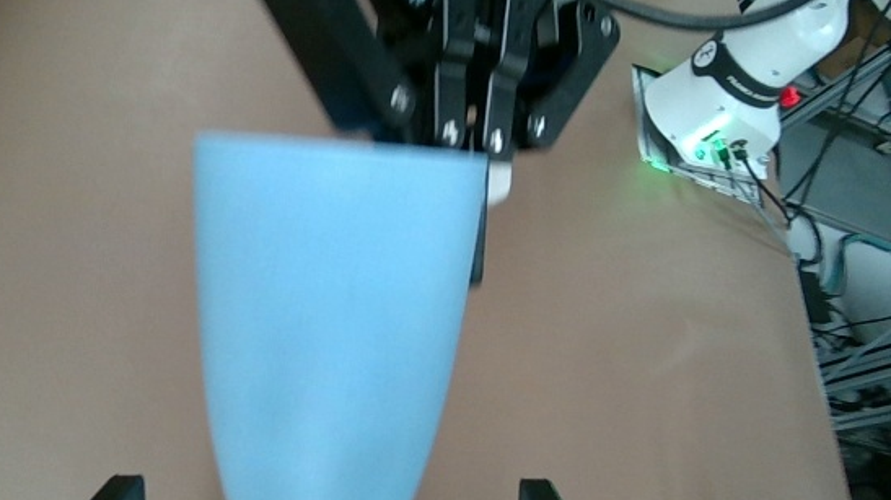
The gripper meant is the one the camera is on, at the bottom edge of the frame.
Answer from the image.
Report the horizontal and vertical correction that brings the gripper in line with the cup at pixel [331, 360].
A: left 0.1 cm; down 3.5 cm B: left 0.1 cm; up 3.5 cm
B

